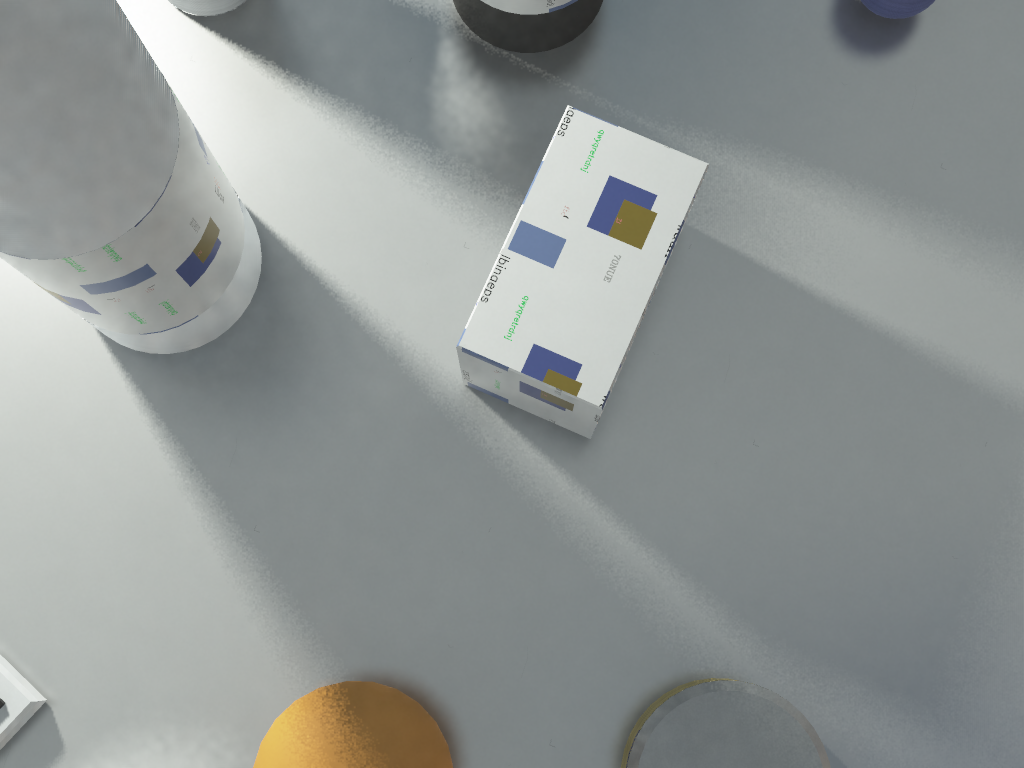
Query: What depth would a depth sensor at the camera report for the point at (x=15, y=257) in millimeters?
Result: Maybe 456 millimeters.
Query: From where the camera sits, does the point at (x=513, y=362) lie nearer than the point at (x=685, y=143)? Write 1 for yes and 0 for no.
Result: 1
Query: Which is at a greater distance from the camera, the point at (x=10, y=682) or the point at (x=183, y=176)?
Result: The point at (x=10, y=682) is further.
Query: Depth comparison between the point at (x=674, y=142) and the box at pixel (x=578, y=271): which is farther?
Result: It's the point at (x=674, y=142).
